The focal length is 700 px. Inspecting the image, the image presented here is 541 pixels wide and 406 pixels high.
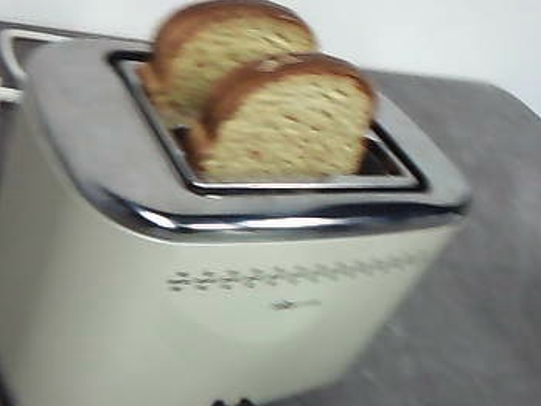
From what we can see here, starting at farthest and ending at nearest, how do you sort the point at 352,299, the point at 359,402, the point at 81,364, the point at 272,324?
the point at 359,402, the point at 352,299, the point at 272,324, the point at 81,364

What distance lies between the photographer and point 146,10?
2.677 ft

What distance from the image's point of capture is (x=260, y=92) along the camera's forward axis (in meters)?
0.335

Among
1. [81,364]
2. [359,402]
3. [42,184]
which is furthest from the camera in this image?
[359,402]

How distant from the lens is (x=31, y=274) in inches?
13.44

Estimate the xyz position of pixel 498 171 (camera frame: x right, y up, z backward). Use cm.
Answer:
(29.9, 4.0, -95.5)

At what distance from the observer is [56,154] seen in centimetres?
30.6

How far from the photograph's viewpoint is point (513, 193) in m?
0.922

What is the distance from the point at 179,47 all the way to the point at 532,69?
1.032 m

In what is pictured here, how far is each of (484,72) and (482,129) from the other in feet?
0.610

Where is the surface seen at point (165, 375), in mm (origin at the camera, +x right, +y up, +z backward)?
(-56, -92, -367)

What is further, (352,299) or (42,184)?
(352,299)

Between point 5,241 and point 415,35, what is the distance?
32.21 inches

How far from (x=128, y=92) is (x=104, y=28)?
484 millimetres

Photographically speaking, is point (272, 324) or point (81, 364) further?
point (272, 324)

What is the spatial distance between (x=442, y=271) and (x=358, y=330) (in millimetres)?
292

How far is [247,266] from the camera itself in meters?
0.331

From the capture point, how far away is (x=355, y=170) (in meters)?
0.433

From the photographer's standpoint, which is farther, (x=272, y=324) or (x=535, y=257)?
(x=535, y=257)

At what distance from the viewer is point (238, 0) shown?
0.379m

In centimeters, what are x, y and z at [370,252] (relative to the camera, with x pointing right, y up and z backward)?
(5.3, -2.7, -37.6)

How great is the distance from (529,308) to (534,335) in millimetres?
41

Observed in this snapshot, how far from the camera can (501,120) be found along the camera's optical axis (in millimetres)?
1122
